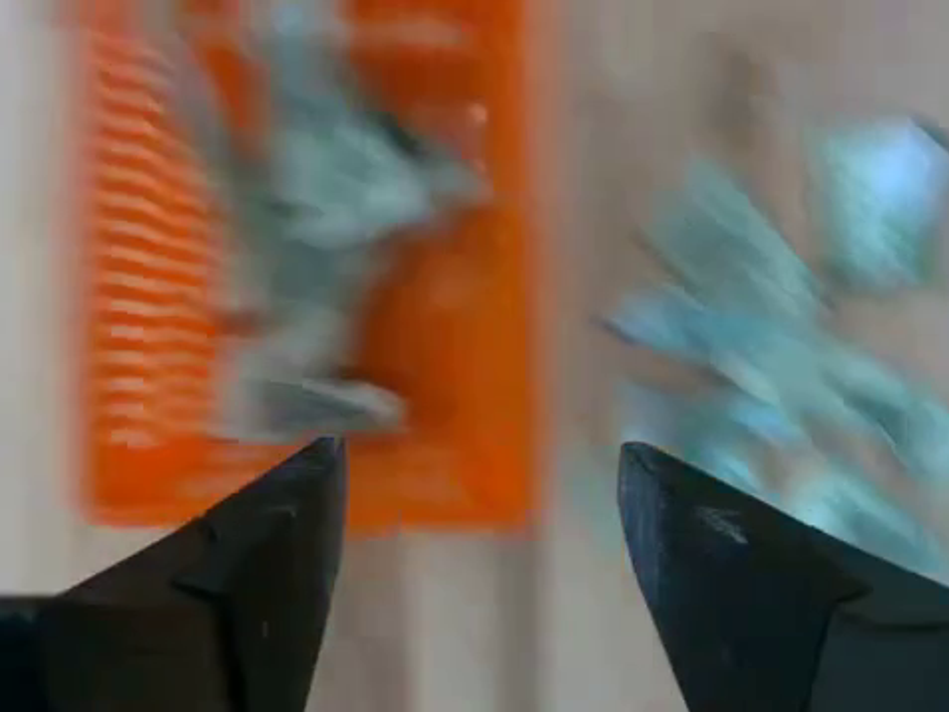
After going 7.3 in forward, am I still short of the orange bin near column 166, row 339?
No
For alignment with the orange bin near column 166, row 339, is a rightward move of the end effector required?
No
